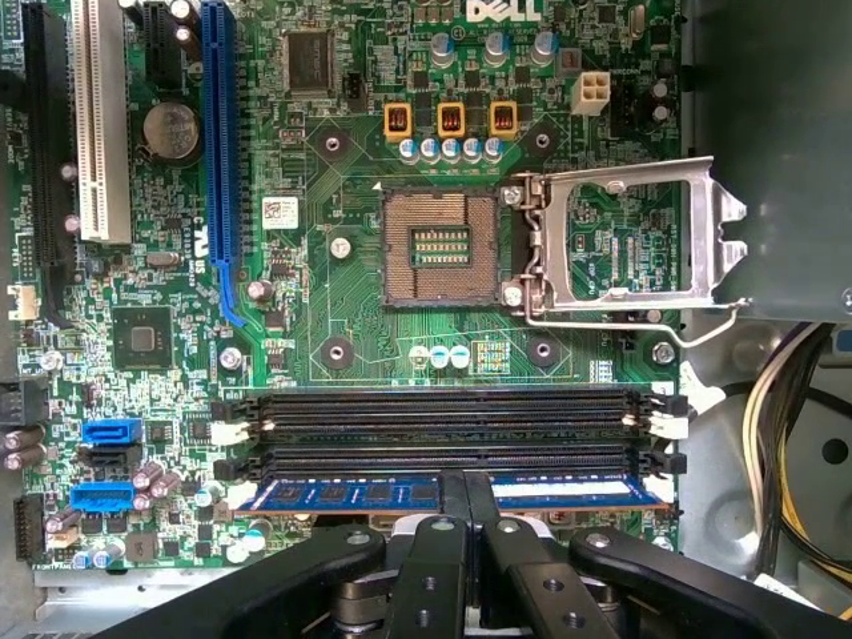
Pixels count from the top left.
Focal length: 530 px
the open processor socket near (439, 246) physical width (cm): 4.0
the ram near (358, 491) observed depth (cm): 18.1
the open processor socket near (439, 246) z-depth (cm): 18.9
